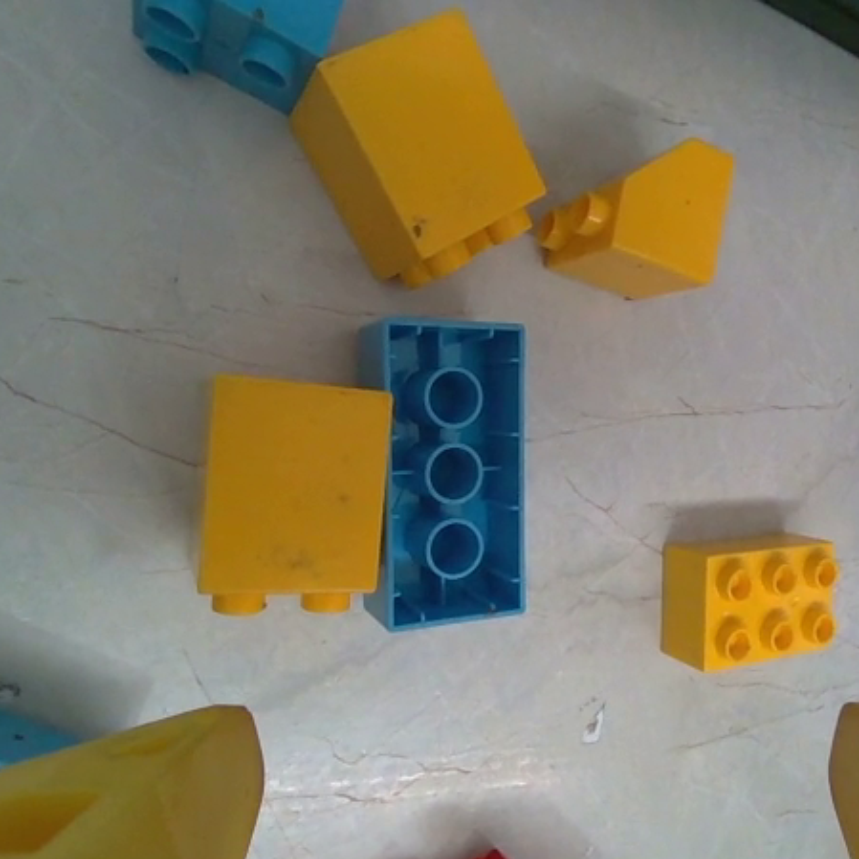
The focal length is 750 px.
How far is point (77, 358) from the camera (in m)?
0.14
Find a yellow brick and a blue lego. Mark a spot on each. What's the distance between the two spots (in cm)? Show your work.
Yellow brick: pixel (402, 123), depth ≈ 13.9 cm
Blue lego: pixel (266, 46), depth ≈ 13.0 cm
Difference across the image ≈ 2.4 cm
Depth difference = 13.9 − 13.0 = 0.9 cm
Total distance = √(difference across the image² + depth difference²) = √(2.4² + 0.9²) = 2.6 cm
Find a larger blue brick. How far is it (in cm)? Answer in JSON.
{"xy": [454, 374], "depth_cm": 16.0}
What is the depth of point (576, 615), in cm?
20.2
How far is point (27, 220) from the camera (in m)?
0.14
